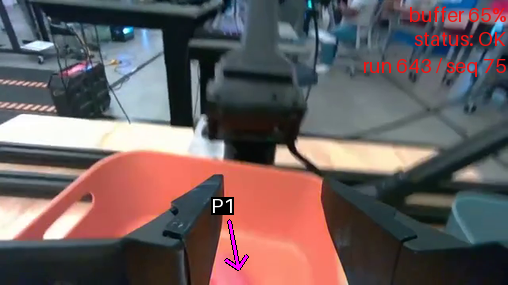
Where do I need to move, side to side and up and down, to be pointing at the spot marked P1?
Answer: 2.5 cm left, 11.7 cm down
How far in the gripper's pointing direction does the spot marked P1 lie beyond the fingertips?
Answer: 7.1 cm
